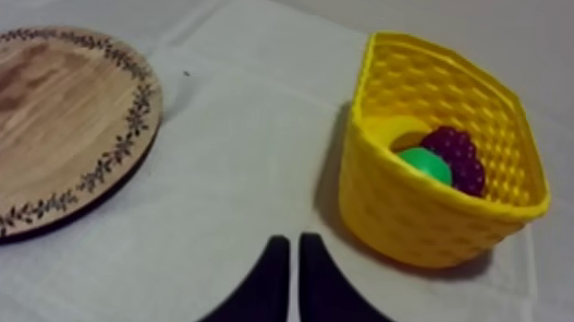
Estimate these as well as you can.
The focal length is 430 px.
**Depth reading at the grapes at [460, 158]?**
Depth: 38.3 centimetres.

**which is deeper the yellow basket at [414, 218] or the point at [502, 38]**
Probably the point at [502, 38].

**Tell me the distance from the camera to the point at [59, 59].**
41.1 centimetres or so.

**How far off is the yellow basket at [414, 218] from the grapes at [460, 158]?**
About 13.1 centimetres.

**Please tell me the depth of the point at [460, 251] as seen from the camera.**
I'd say 30.5 centimetres.

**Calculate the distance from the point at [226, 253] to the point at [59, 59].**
About 29.3 centimetres apart.

